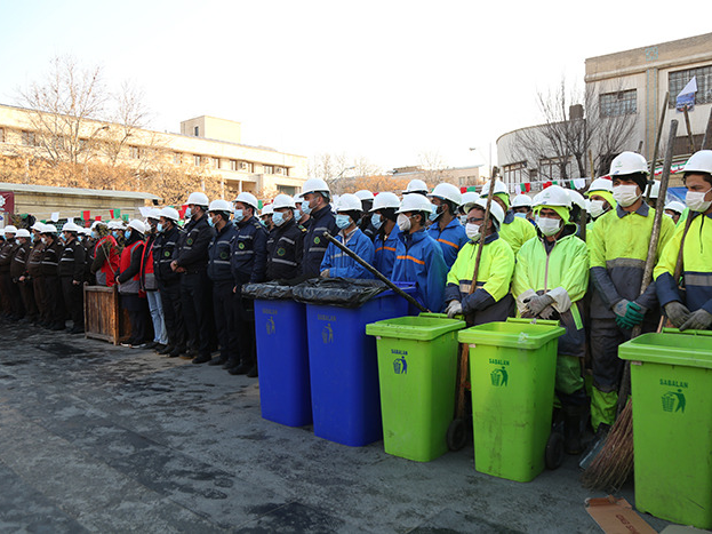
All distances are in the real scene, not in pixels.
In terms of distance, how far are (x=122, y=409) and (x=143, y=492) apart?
92.2 inches

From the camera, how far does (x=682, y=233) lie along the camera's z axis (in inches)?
156

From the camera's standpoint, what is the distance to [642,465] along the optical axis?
3.33m

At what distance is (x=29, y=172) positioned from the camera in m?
31.0

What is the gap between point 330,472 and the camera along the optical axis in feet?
13.5

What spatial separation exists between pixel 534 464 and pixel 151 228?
8.15 meters

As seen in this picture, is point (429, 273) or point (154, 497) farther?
point (429, 273)

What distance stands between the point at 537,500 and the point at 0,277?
49.8ft

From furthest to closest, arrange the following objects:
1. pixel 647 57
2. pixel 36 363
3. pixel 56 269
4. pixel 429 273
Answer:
pixel 647 57
pixel 56 269
pixel 36 363
pixel 429 273

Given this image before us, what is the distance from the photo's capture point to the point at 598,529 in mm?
3193

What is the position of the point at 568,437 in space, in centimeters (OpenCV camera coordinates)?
(176, 141, 451)

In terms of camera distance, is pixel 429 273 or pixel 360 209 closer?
pixel 429 273

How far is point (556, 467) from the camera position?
4103 millimetres

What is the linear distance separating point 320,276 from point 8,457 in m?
3.42

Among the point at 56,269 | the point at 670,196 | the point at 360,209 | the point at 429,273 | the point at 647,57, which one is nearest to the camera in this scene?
the point at 429,273

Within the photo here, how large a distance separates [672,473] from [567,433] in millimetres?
1370

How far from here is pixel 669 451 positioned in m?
3.21

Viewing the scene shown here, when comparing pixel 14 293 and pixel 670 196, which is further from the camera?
pixel 14 293

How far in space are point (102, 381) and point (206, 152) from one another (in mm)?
64420

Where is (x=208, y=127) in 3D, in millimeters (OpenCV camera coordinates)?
(-20672, -19558, 76226)

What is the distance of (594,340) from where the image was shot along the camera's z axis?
14.9 ft

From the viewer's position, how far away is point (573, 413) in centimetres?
451

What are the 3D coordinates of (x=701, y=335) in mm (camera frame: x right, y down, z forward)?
(2291, 455, 3612)
